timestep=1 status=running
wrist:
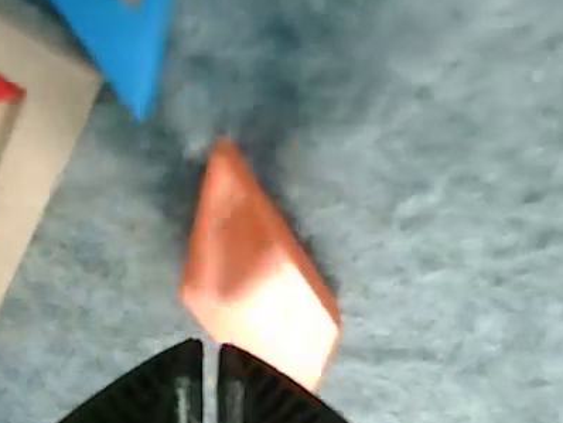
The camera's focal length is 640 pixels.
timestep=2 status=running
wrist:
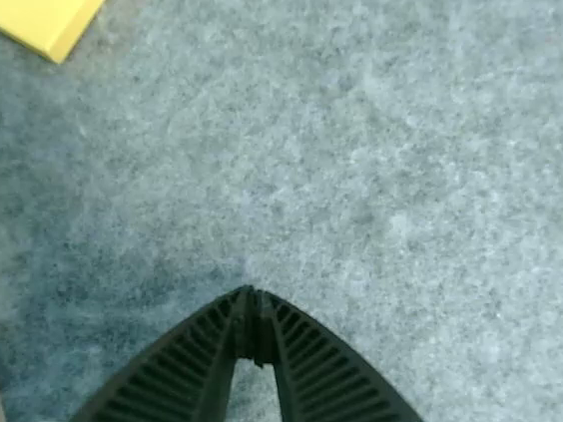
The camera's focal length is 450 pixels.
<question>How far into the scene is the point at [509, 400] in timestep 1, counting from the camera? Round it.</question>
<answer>15 centimeters</answer>
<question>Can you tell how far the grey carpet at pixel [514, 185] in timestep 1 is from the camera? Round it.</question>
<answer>12 centimeters</answer>
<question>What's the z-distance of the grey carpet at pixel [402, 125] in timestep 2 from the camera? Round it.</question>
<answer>14 centimeters</answer>
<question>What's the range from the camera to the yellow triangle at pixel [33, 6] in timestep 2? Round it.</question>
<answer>14 centimeters</answer>
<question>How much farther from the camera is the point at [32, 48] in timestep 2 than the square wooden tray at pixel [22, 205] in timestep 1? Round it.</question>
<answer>3 centimeters</answer>
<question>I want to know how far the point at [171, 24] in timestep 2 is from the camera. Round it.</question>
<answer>15 centimeters</answer>
